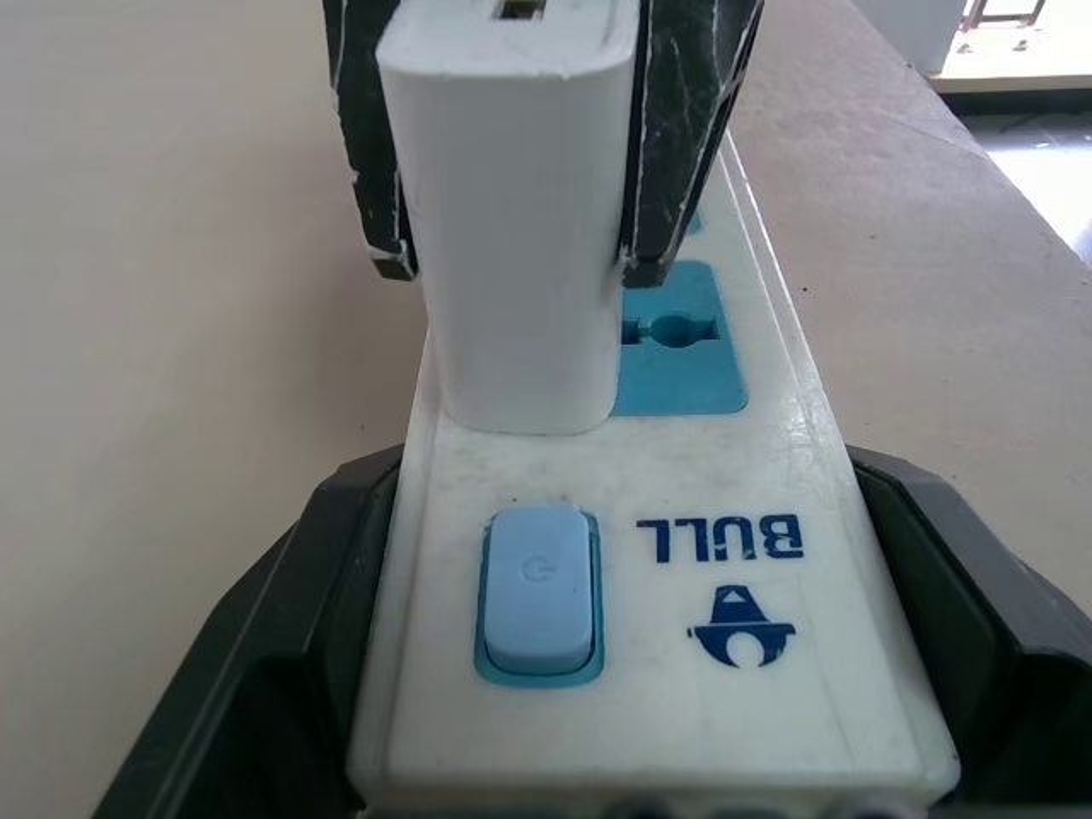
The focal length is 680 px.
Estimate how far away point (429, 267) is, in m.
0.072
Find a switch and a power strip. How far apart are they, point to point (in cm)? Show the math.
Switch: pixel (540, 587), depth ≈ 7.3 cm
Power strip: pixel (683, 562), depth ≈ 7.8 cm
Offset in the image plane ≈ 1.7 cm
Depth offset = 7.8 - 7.3 = 0.5 cm
Total distance = √(offset in the image plane² + depth offset²) = √(1.7² + 0.5²) = 1.8 cm
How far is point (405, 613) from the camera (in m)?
0.075
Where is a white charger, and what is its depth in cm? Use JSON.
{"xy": [511, 256], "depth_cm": 6.8}
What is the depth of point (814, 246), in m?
0.170
